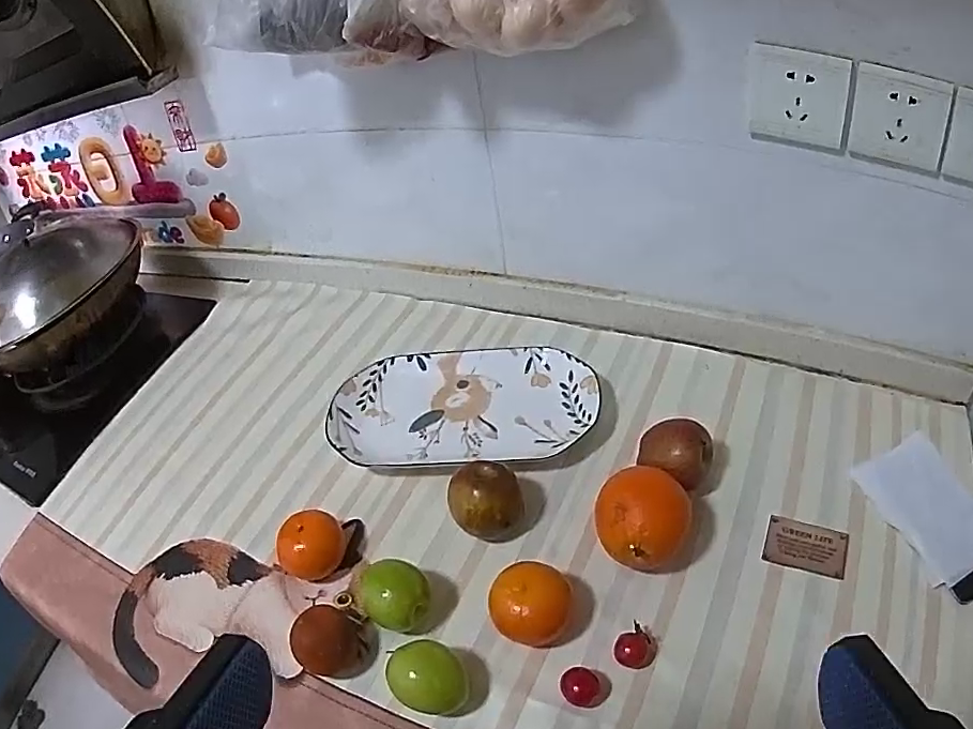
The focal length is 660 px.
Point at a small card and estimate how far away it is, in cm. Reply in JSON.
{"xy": [807, 547], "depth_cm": 53.5}
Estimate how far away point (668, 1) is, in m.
0.460
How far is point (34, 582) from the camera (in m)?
0.564
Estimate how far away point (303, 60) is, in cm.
61.2
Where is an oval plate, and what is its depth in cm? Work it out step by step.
Pixel: (498, 403)
Edge pixels: (328, 413), (600, 401)
Apparent span = sqrt((600 - 328)**2 + (413 - 401)**2) = 272 px
Real span ~ 27.9 cm
Depth = focal length * real span / apparent span = 660 * 27.9 / 272 = 67.7 cm
